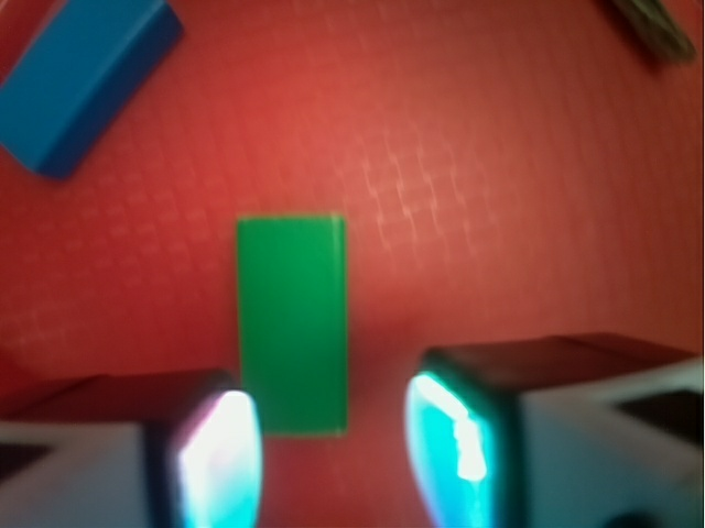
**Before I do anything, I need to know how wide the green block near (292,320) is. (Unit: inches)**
1.2 in

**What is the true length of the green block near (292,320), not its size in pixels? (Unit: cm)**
6.4 cm

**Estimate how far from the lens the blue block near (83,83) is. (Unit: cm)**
9.8 cm

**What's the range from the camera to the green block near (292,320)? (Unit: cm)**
10.5 cm

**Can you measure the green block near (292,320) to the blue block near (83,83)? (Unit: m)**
0.092 m

